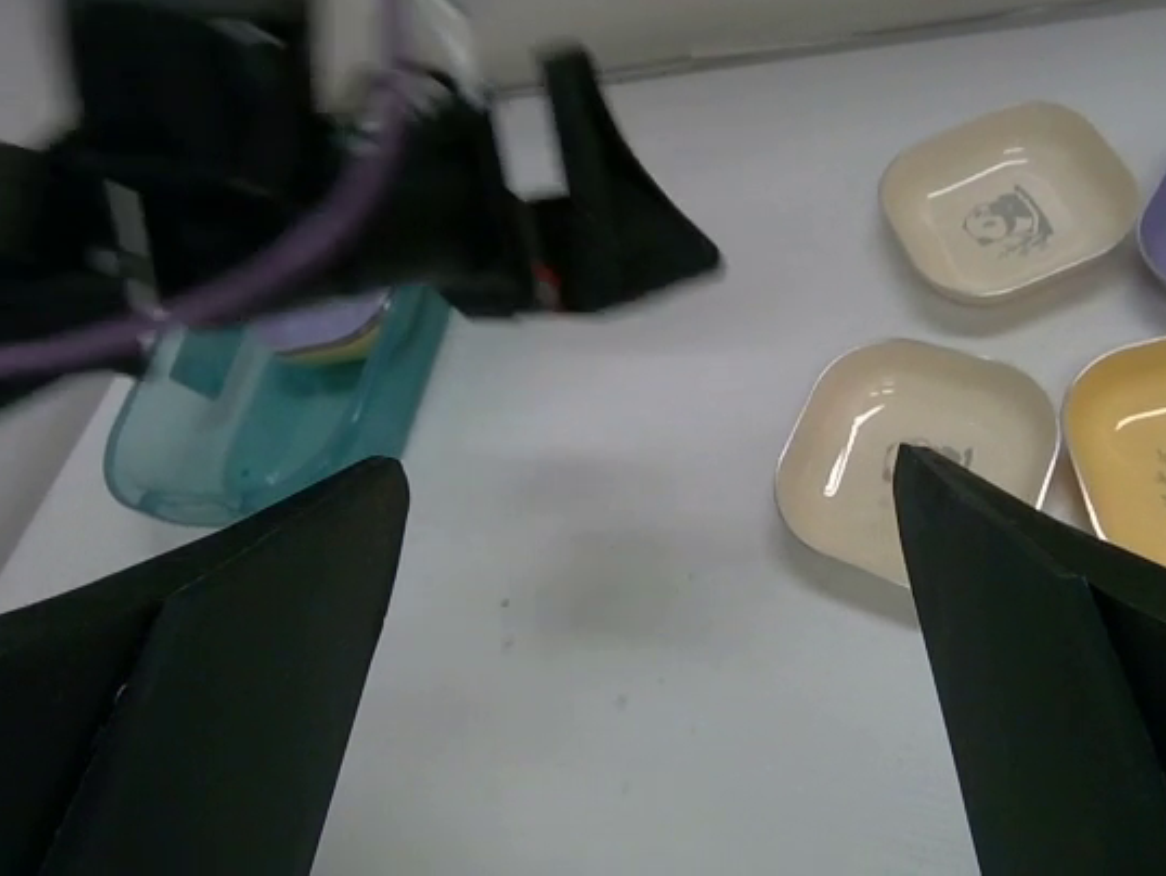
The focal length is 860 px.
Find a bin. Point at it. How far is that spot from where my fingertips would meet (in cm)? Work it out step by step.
Where the fingertips would meet: pixel (648, 473), depth: about 14.9 cm
Bin: pixel (263, 421), depth: about 73.3 cm
Forward = object depth - fingertip depth = 73.3 - 14.9 = 58.4 cm
Right of the fingertips: about -35.2 cm
Down from the fingertips: about 3.2 cm
Total distance = sqrt(forward^2 + right^2 + down^2) = sqrt(58.4^2 + (-35.2)^2 + 3.2^2) = 68.3 cm
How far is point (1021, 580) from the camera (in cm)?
9.4
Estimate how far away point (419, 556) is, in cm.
60.2
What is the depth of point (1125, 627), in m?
0.074
